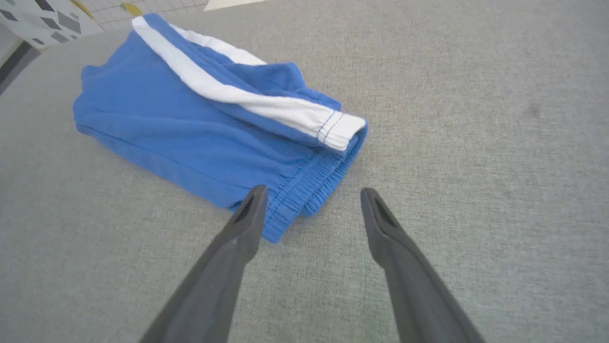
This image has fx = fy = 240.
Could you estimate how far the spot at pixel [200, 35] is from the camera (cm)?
25.4
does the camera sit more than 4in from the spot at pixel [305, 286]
yep
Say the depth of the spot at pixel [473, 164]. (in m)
0.149
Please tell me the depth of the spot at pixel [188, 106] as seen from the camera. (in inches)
7.8
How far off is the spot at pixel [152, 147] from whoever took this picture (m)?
0.184
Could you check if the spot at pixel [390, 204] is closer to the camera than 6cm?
nope
